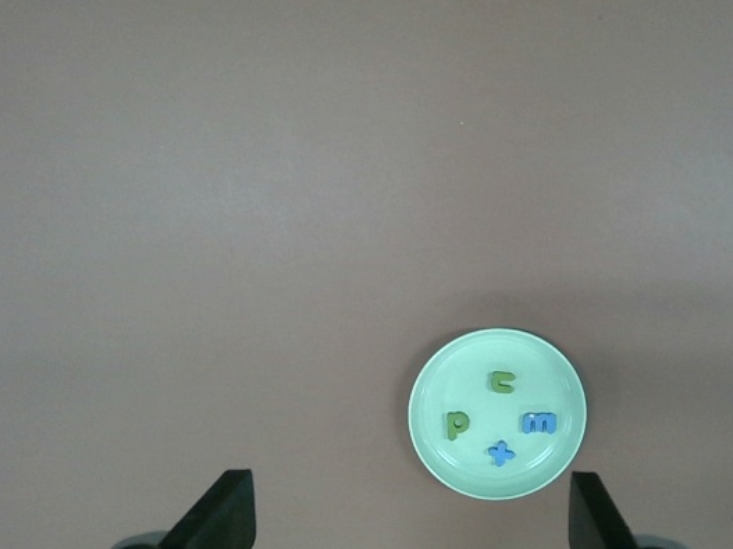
Before I do anything, I need to know how wide the green plate located at 498,400 is. (in meters) Approximately 0.200 metres
Depth to the green plate located at 498,400, please. (in meters) Approximately 0.622 metres
For this image, determine the depth of the blue cross located at 501,453. (in meters) Approximately 0.622 metres
